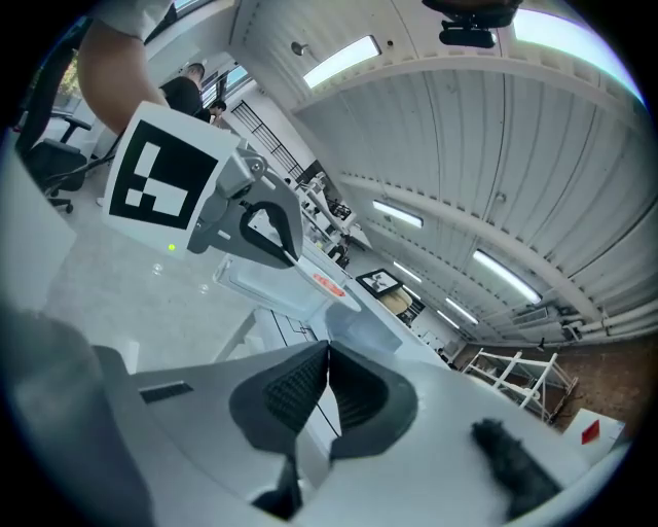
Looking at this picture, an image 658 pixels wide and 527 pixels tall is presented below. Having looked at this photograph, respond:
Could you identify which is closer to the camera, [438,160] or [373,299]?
[373,299]

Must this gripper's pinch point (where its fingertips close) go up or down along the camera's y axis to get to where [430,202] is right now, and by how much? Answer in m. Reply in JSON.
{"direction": "up", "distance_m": 1.011}

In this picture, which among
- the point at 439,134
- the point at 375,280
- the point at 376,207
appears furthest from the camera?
the point at 376,207

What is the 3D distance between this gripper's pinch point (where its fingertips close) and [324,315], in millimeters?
498

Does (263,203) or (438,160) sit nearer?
(263,203)

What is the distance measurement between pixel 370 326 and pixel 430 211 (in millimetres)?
2410

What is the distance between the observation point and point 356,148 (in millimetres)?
2362

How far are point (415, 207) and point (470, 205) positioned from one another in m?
0.93

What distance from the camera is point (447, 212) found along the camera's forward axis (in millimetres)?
1933

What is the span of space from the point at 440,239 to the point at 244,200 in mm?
3426

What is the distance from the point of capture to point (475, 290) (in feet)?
9.26

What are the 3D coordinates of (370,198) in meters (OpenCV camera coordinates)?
(0.843, -1.402, 3.166)

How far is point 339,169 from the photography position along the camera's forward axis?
128.28 inches

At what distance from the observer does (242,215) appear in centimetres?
13.3

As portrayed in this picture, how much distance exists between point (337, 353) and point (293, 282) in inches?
15.88

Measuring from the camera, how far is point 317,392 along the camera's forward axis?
0.288 ft

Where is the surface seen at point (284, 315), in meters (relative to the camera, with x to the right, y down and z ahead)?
(-0.165, 0.184, 0.515)

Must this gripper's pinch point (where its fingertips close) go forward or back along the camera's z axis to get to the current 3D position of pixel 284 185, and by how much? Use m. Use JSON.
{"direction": "forward", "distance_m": 0.029}

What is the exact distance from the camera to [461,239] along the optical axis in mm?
2235

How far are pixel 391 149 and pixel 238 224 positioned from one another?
2.61m

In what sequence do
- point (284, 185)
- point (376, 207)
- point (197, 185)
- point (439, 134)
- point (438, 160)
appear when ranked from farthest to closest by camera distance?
1. point (376, 207)
2. point (438, 160)
3. point (439, 134)
4. point (284, 185)
5. point (197, 185)

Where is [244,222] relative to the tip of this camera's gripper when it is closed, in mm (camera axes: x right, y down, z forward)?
(-80, -93, 33)

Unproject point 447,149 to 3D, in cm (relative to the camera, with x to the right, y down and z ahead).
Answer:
(133.3, -130.0, 129.8)

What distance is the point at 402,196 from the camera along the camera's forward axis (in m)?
2.42

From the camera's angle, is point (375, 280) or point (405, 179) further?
point (405, 179)

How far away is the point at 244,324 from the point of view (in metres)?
0.51

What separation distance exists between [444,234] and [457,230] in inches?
12.20
